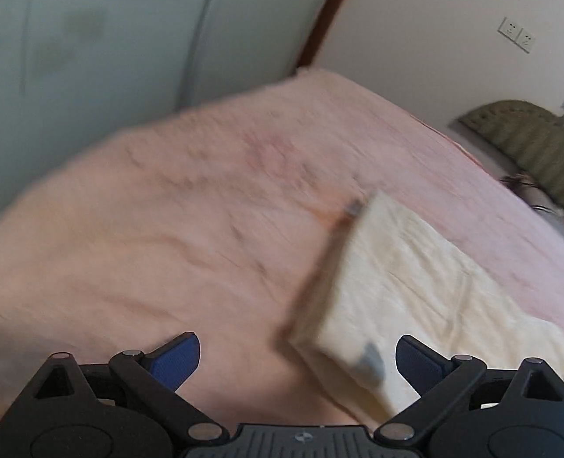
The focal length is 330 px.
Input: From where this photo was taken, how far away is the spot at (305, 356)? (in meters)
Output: 0.176 m
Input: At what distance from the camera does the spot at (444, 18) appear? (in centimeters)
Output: 113.9 cm
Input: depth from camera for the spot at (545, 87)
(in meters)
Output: 1.049 m
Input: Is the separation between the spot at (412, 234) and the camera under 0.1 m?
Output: nope
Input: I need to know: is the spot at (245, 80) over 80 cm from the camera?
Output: yep
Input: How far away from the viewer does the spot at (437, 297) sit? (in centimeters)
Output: 23.5 cm
